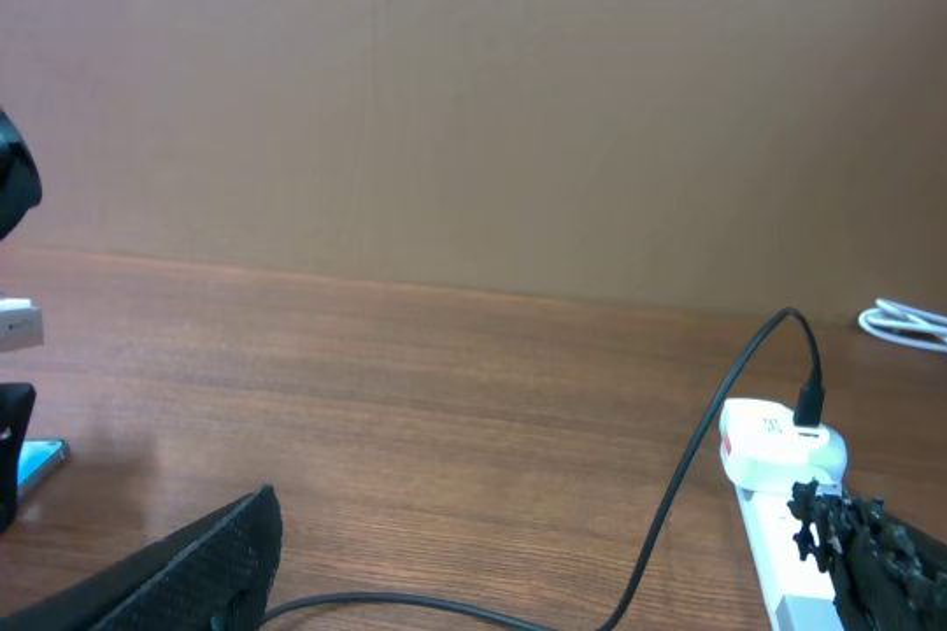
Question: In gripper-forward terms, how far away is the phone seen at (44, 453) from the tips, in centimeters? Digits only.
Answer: 20.3

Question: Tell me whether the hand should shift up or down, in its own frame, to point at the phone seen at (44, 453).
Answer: down

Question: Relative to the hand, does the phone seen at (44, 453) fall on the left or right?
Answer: left

